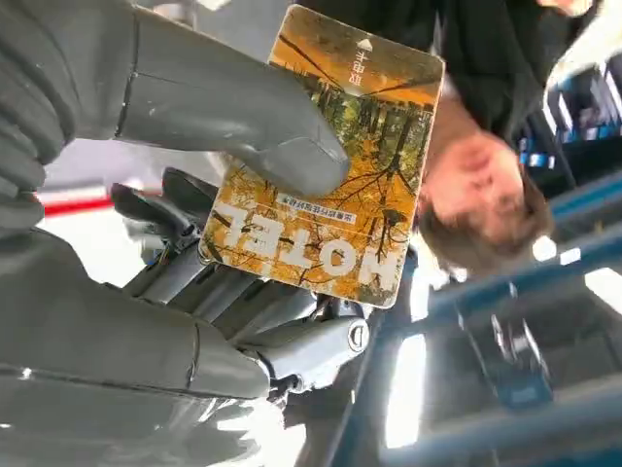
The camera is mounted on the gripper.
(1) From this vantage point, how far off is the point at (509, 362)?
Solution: approximately 2.05 m
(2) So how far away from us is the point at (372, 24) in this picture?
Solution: approximately 0.68 m
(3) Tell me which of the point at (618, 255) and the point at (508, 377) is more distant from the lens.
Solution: the point at (618, 255)
